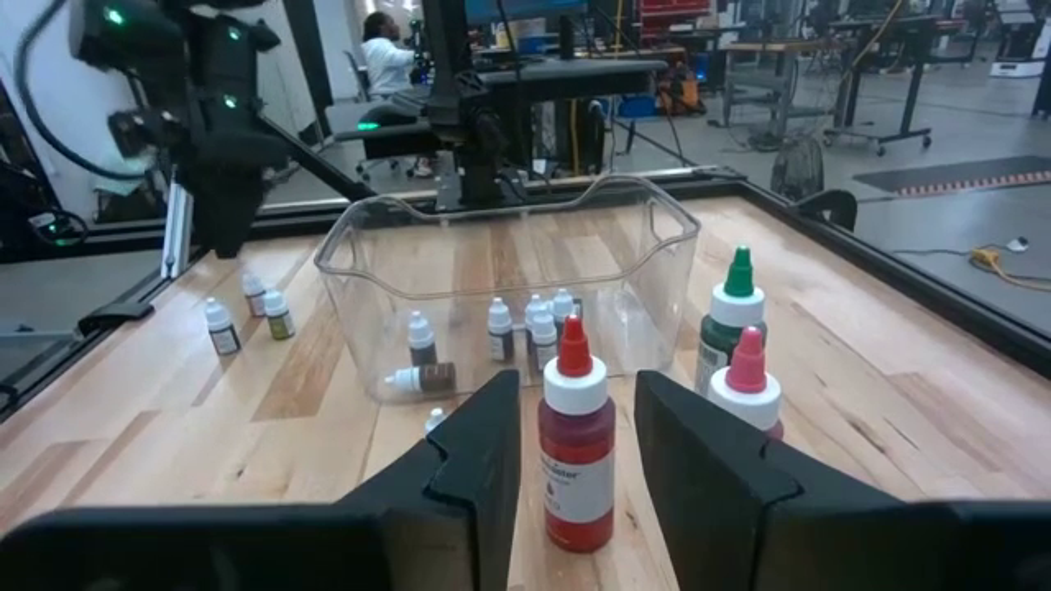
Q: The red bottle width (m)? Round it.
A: I'd say 0.03 m.
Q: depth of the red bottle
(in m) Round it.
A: Estimated at 0.23 m.
